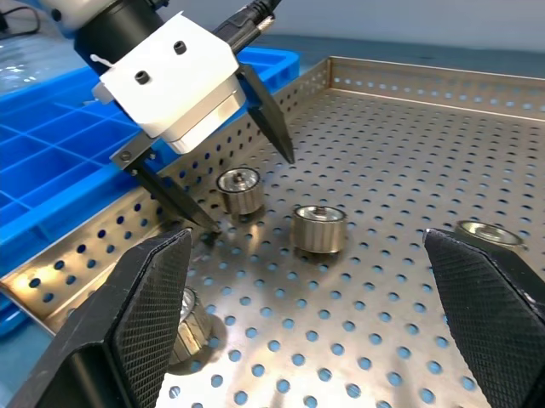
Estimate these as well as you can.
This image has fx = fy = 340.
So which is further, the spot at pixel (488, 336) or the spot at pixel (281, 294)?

The more distant is the spot at pixel (281, 294).

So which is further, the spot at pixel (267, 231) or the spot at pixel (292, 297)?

The more distant is the spot at pixel (267, 231).

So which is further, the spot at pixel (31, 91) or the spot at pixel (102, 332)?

The more distant is the spot at pixel (31, 91).

